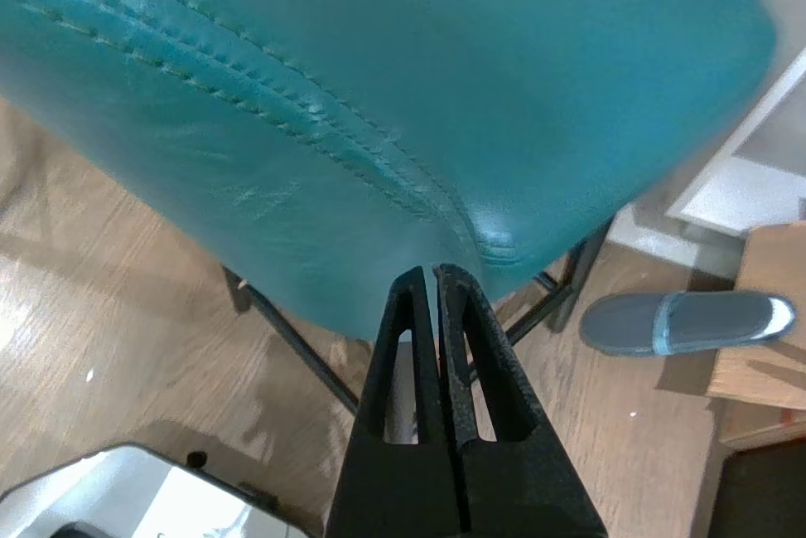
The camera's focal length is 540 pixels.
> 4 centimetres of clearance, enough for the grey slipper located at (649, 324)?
no
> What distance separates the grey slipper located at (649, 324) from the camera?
Somewhere near 31.2 inches.
